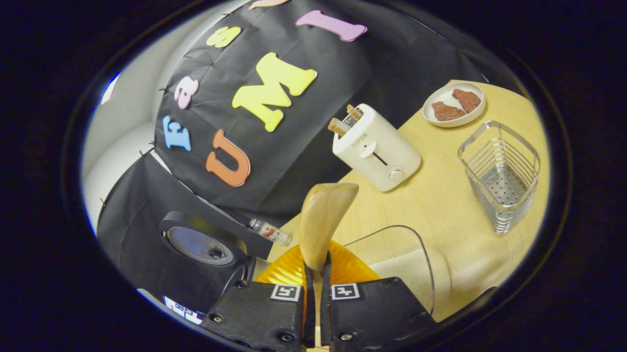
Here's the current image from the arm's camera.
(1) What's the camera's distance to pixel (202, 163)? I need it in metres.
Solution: 0.801 metres
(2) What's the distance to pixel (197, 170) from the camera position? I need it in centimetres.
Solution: 83.1 centimetres
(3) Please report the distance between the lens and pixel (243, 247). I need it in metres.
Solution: 0.295 metres
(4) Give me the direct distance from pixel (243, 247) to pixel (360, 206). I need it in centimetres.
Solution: 31.5 centimetres
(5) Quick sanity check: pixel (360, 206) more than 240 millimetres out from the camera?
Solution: yep
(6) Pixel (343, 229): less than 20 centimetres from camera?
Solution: nope
